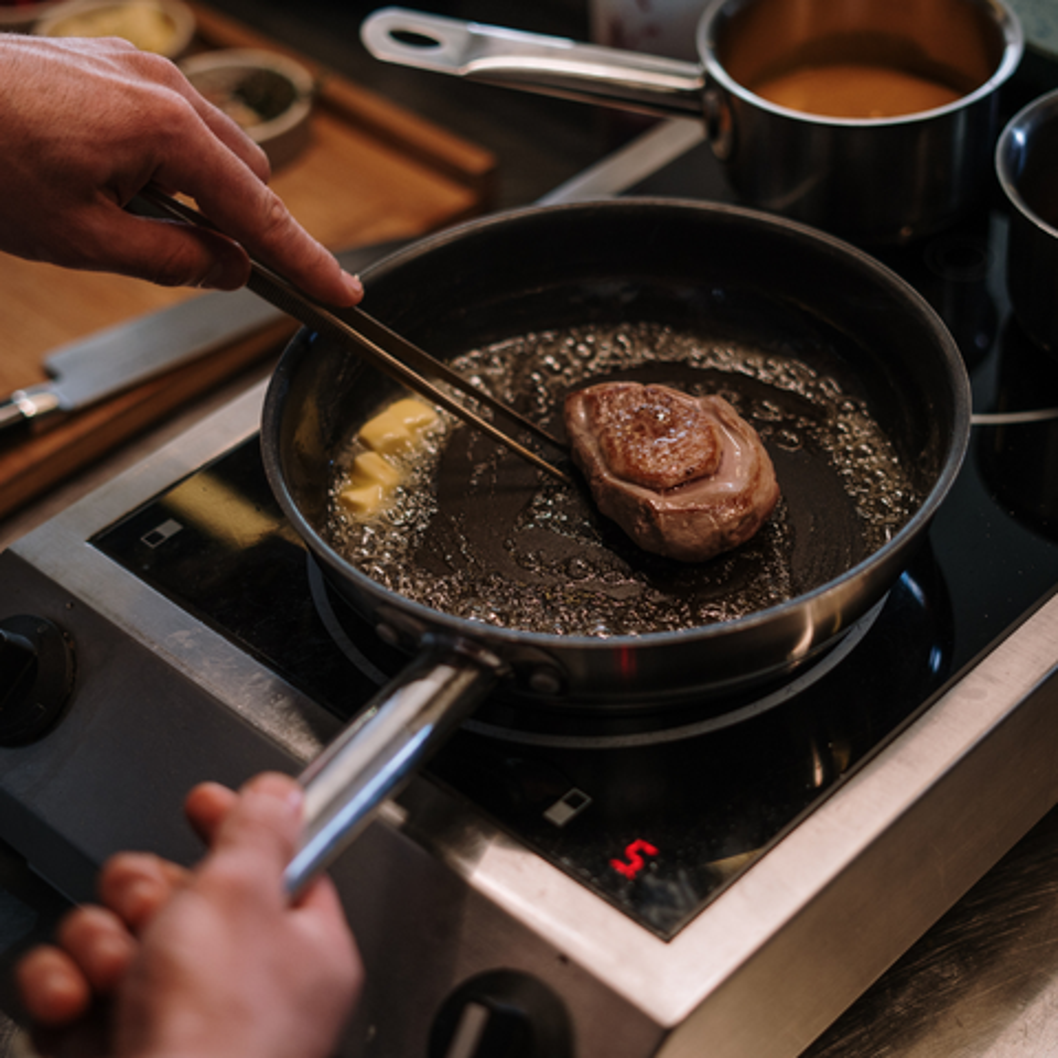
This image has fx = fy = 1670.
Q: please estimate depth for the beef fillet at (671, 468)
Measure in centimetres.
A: Approximately 66.1 centimetres
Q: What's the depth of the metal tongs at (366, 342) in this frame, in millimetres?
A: Approximately 645 millimetres
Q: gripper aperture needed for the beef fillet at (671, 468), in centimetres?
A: Approximately 6.4 centimetres
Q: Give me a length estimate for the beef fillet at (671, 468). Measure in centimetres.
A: Approximately 9.1 centimetres
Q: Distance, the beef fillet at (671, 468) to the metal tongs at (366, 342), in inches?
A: Approximately 5.1 inches
